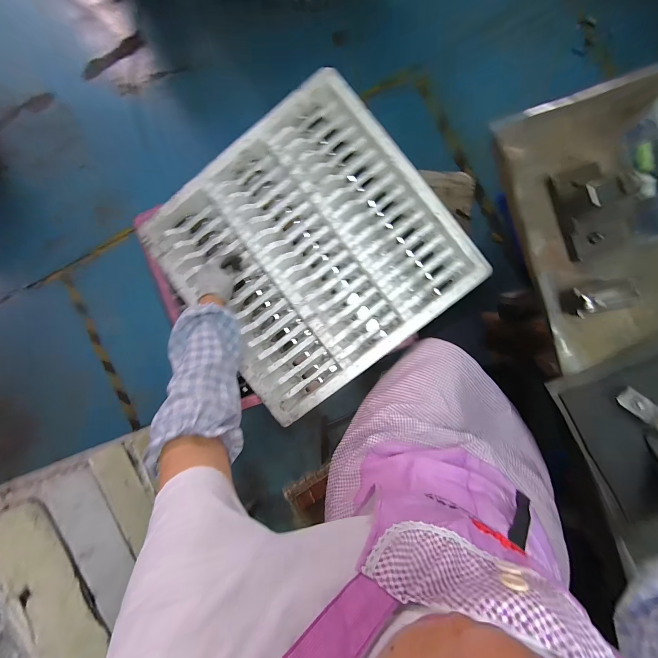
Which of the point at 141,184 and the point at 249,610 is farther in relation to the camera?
the point at 141,184

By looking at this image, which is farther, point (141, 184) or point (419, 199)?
point (141, 184)

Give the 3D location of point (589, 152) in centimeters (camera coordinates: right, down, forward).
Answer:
(38.0, -25.8, 41.5)

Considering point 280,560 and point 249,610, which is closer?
point 249,610

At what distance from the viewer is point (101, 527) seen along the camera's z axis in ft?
1.634

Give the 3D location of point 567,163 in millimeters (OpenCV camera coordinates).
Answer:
(354, -245, 422)

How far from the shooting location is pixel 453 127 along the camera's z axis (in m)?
1.152

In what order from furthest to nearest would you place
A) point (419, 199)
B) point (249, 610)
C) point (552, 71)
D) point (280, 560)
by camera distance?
point (552, 71), point (419, 199), point (280, 560), point (249, 610)

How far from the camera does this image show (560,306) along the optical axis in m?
0.429

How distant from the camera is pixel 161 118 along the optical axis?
4.426 feet

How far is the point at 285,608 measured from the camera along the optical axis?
189 millimetres

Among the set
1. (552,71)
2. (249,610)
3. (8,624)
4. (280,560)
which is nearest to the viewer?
(249,610)

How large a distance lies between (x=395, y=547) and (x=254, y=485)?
3.471ft

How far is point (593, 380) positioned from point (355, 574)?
1.506 ft

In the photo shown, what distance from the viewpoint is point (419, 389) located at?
54.6 centimetres

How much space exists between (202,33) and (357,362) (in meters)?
1.559

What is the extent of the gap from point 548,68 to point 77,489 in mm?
1714

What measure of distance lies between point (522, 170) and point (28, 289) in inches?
88.46

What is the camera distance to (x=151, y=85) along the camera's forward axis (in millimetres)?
1334

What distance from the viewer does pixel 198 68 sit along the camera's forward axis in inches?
49.93

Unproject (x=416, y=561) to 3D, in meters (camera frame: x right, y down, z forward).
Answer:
(0.074, 0.195, 0.239)

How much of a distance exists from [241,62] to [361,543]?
1658mm

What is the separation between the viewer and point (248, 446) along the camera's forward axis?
45.67 inches
